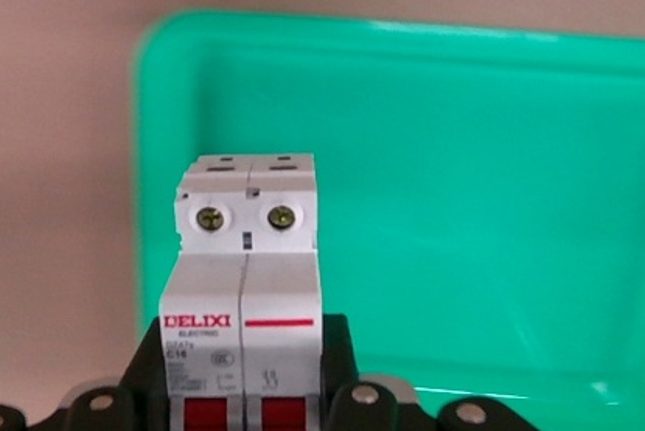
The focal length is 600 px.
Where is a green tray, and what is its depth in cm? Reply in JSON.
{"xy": [541, 201], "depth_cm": 34.7}
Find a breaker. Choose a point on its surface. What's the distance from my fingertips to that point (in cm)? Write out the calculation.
Where the fingertips would meet: at (248, 346), depth ≈ 16.4 cm
Breaker: at (241, 304), depth ≈ 13.3 cm
Ahead = object depth - fingertip depth = 13.3 - 16.4 = -3.1 cm
Right of the fingertips ≈ 0.1 cm
Down from the fingertips ≈ -2.1 cm
Distance = √(ahead² + right² + down²) = √((-3.1)² + 0.1² + (-2.1)²) = 3.7 cm
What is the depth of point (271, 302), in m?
0.134
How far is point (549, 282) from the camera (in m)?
0.363
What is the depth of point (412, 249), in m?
0.362
